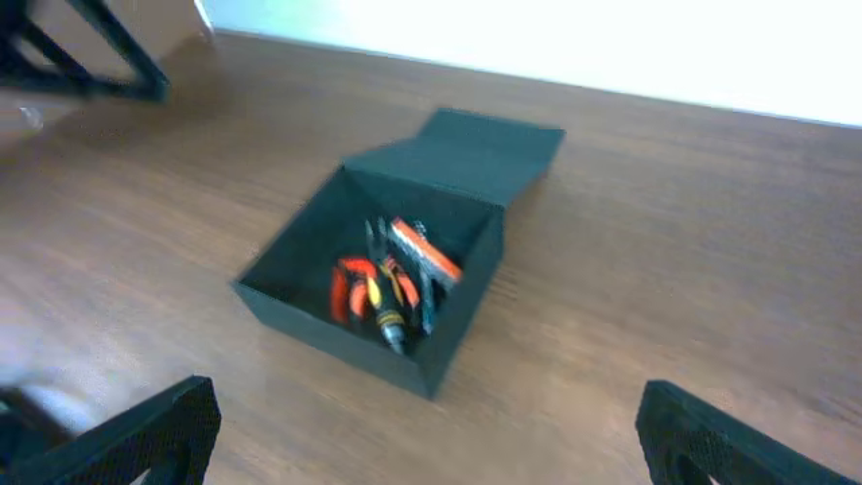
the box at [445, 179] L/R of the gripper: right
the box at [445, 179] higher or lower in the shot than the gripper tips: higher
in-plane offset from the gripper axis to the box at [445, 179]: 1.6 centimetres to the right / 6.2 centimetres down
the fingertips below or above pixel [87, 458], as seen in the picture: above
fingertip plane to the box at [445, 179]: 37.6 centimetres
